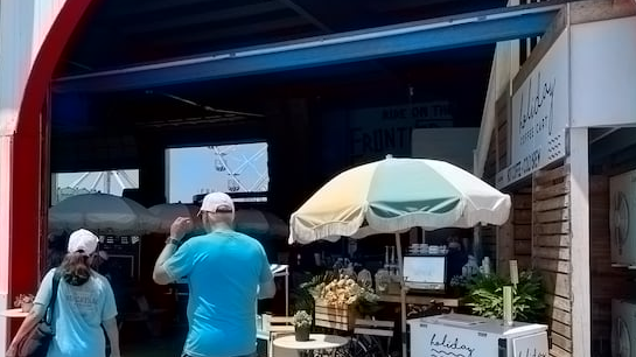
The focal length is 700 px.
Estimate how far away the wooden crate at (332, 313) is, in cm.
609.4
